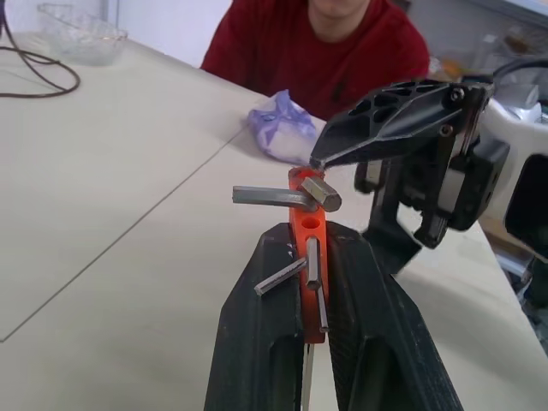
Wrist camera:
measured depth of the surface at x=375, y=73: 707 millimeters.
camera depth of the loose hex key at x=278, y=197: 87 millimeters.
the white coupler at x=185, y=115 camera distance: Not in view.
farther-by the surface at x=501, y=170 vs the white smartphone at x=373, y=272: Not visible.
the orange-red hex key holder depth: 82 millimeters.
